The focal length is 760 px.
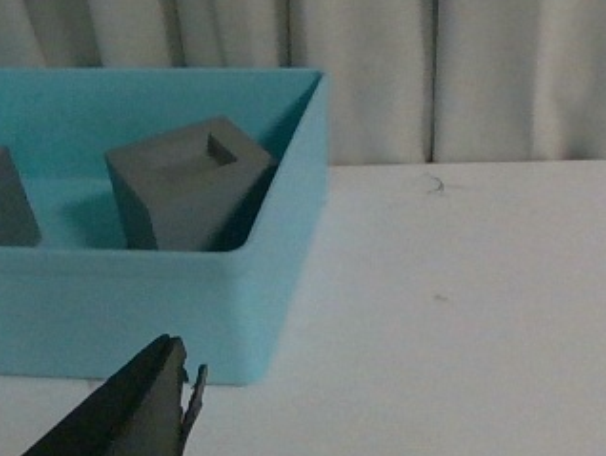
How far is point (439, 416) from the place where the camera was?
41.9 centimetres

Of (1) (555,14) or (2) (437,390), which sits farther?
(1) (555,14)

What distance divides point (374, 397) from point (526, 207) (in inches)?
8.42

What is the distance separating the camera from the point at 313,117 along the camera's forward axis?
52.3cm

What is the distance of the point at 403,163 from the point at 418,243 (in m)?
0.111

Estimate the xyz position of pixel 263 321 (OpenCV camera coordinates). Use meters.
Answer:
(-0.020, 0.052, 0.438)

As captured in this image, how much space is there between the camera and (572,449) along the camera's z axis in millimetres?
391

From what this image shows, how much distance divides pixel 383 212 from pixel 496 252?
0.095 metres

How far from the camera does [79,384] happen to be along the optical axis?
0.472 meters

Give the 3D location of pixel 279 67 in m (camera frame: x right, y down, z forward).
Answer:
(-0.017, -0.118, 0.560)

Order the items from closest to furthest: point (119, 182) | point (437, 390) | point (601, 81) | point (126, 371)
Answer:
point (126, 371), point (437, 390), point (119, 182), point (601, 81)

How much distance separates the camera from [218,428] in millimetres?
432

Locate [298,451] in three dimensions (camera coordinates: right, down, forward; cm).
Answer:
(-0.1, 11.7, 41.3)

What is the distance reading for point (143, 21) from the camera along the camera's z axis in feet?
1.920

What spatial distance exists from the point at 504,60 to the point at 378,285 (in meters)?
0.199

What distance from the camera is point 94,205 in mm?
623

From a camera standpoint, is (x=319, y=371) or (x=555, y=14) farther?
(x=555, y=14)

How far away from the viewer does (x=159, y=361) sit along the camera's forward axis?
9.5 cm

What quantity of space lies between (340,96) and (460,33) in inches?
4.29

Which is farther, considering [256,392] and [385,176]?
[385,176]

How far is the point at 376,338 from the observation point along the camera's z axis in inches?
18.64

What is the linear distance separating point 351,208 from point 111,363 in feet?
0.704

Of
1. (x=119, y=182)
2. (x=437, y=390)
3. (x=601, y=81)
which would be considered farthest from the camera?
(x=601, y=81)
